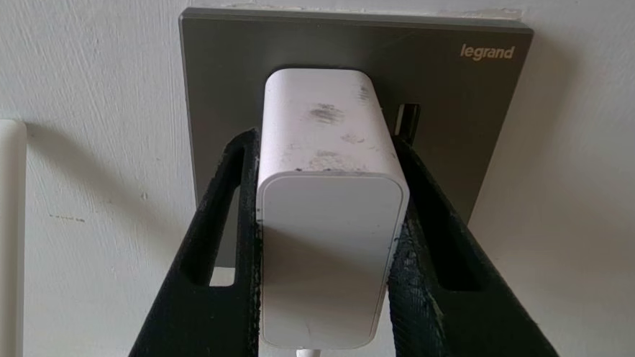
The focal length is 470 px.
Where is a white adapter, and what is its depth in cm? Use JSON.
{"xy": [330, 204], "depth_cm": 9.3}
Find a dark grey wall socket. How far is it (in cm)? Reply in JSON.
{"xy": [450, 89], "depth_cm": 12.3}
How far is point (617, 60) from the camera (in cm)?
12.3
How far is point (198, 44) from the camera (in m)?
0.12
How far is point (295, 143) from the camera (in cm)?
9.7
